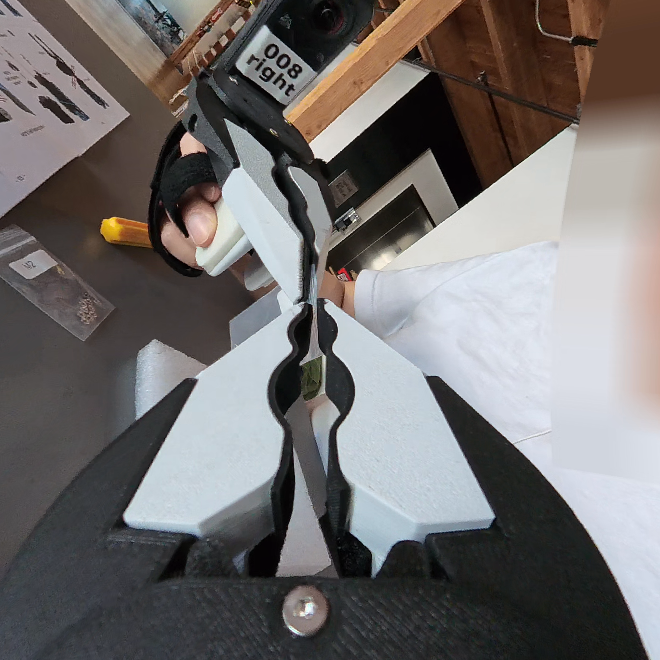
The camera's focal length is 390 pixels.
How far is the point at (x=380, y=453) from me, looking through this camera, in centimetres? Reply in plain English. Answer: Around 7.6 centimetres.
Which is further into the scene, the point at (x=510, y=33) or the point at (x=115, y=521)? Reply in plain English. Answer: It's the point at (x=510, y=33).
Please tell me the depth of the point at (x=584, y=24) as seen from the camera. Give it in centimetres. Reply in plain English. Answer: The point at (x=584, y=24) sits about 247.5 centimetres away.
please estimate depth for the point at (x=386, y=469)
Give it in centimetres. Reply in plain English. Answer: That's 7.3 centimetres.
